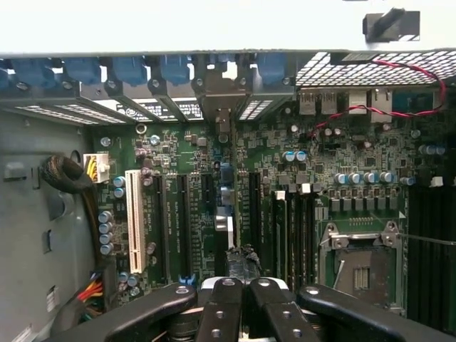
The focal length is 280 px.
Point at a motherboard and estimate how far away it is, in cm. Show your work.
Pixel: (315, 199)
Edge pixels: (99, 199), (408, 210)
Size in pixels = √((408 − 99)² + (210 − 199)²) = 309 px
Actual size ≈ 27.3 cm
Distance from the camera = focal length × actual size ÷ size in pixels = 280 × 27.3 ÷ 309 = 24.7 cm
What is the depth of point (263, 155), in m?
0.24
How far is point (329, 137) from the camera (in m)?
0.24
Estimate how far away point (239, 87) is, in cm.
13.3
